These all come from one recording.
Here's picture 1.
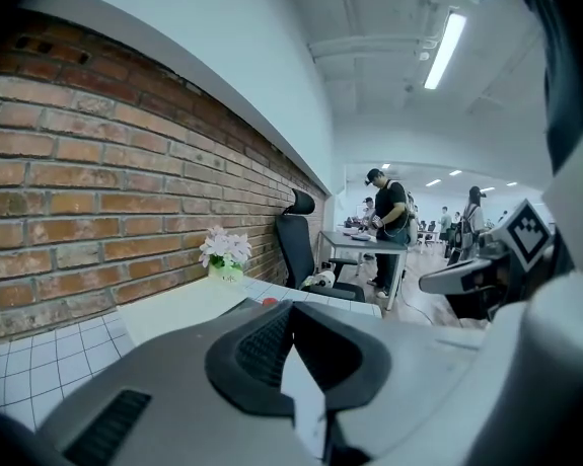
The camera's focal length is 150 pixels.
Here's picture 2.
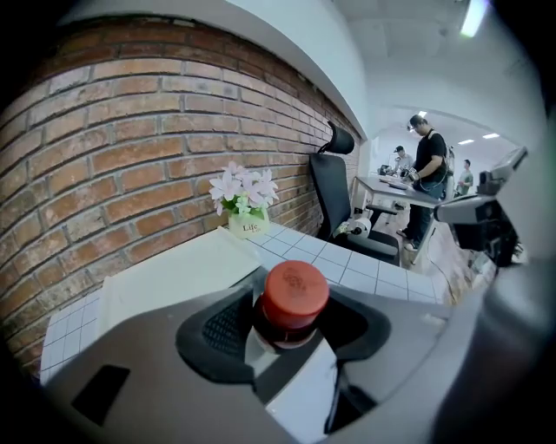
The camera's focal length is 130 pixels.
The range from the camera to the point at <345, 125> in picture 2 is 115 centimeters.
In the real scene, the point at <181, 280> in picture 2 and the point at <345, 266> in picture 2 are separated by 30 centimeters, point to point.
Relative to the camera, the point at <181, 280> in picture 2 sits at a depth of 14 centimeters.
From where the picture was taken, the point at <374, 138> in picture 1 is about 237 centimeters away.
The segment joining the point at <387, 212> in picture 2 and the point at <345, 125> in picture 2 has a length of 103 centimeters.
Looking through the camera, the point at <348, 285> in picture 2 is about 21 centimeters away.
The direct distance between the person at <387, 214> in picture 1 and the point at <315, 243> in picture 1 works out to 112 centimeters.
